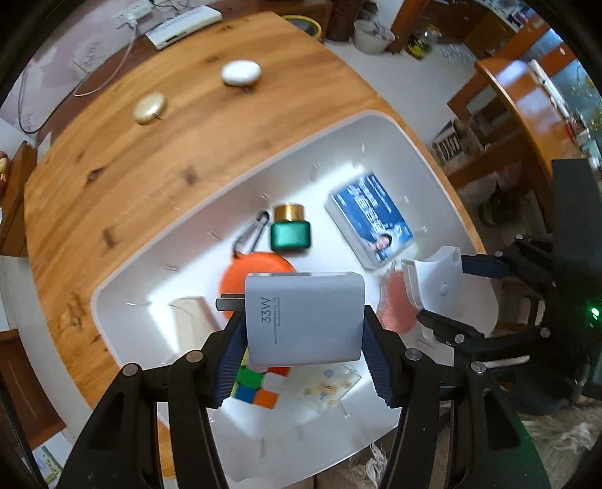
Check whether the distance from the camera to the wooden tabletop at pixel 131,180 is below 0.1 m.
No.
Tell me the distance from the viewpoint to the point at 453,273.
0.156 m.
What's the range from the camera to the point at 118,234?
0.216 m.
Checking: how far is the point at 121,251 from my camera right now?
0.215 m.
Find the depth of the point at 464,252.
0.179 m.
